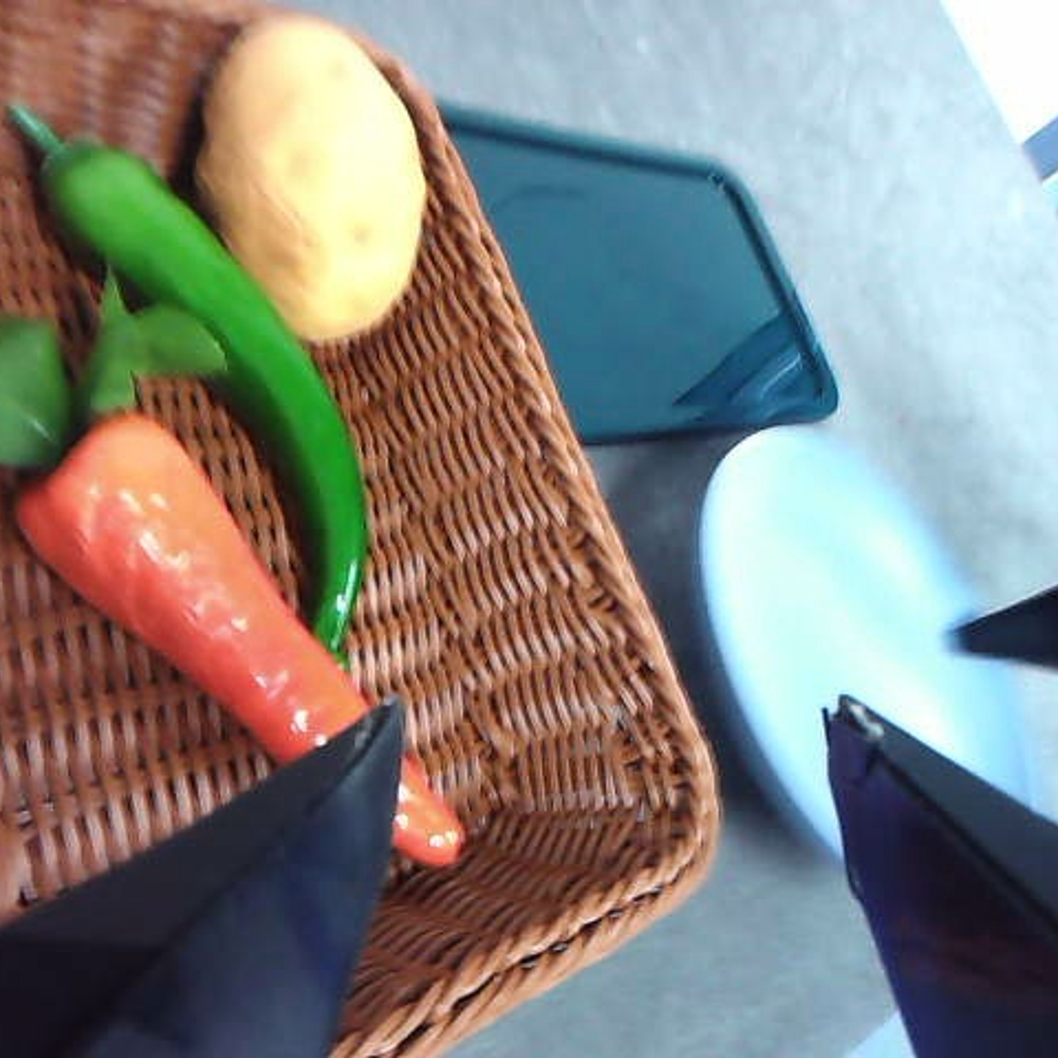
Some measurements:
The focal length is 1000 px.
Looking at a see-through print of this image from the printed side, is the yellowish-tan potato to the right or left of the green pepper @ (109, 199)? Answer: Right.
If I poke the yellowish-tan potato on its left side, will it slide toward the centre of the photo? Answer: Yes.
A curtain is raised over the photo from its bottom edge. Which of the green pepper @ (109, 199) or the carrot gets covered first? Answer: The carrot.
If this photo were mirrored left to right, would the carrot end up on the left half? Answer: No.
